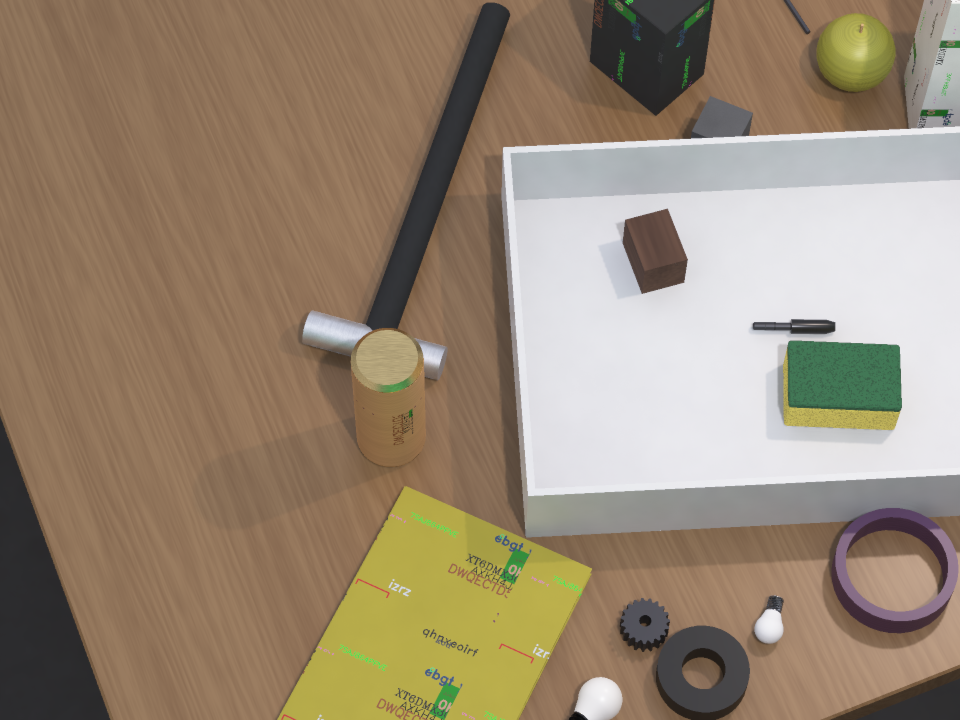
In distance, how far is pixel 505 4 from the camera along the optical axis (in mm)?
2232

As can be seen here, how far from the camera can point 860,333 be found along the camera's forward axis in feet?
6.84

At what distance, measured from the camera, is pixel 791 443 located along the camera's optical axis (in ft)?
6.70

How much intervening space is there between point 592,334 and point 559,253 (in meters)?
0.08

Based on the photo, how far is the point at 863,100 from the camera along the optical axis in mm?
2190

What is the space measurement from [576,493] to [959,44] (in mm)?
460

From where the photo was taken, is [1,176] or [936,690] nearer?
[1,176]

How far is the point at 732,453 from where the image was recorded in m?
2.04

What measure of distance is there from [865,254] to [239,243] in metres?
0.50

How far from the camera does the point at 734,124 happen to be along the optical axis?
2134 mm

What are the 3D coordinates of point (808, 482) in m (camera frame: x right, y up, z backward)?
(0.241, -0.090, -1.948)

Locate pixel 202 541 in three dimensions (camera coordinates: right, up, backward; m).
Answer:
(-0.209, -0.137, -2.004)

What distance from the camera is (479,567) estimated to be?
1.98 m

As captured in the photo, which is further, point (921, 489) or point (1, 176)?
point (1, 176)

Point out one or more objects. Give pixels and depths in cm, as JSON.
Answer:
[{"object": "hammer", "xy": [422, 204], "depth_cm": 211.2}, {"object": "plug", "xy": [799, 326], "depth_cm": 207.6}]

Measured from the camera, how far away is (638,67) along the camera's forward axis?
2.15 meters

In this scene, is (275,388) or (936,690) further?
(936,690)

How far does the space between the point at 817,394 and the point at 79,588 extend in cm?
57.5
